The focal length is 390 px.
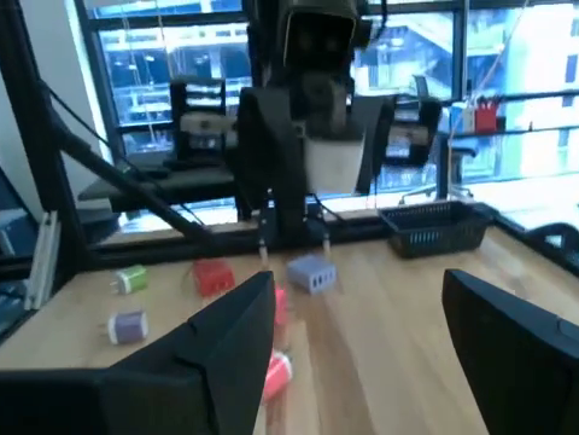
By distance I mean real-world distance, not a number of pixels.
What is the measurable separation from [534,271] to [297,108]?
1.458 ft

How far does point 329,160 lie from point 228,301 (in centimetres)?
11.9

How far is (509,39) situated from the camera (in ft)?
11.07

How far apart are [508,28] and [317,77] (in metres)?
4.00

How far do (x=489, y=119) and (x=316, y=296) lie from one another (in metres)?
2.17

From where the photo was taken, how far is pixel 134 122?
3559 millimetres

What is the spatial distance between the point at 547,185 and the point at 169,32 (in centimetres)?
357.1

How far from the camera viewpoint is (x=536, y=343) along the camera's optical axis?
63mm

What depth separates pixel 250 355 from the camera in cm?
8.2

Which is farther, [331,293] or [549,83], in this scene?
[549,83]

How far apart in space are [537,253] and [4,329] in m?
0.74

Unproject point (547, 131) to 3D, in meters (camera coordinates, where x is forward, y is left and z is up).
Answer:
(2.231, -1.571, 0.527)

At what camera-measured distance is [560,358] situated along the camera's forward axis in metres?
0.06

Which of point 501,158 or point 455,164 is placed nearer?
point 455,164

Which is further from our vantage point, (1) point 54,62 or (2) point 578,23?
(2) point 578,23

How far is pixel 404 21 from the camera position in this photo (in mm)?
3386

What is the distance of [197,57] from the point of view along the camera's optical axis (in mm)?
3395

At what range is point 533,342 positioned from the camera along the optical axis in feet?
0.21

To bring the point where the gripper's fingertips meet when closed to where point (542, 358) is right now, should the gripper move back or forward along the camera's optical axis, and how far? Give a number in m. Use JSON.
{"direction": "back", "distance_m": 0.046}

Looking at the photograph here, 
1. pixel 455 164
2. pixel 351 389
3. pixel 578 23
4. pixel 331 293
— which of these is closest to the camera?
pixel 351 389

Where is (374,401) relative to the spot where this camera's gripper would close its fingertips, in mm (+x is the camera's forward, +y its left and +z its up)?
(232, -53, -144)

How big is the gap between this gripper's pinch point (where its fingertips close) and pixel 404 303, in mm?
402

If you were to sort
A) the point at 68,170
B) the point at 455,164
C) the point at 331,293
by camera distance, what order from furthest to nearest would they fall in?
the point at 455,164 → the point at 68,170 → the point at 331,293

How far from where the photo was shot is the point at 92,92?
3.22 m

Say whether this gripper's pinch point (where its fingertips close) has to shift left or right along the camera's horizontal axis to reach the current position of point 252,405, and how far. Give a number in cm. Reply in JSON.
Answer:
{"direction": "left", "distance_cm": 3.0}

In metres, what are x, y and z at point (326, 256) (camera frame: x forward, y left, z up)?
(0.637, -0.062, -0.064)

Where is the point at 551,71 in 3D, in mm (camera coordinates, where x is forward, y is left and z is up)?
(3416, -2458, 1366)
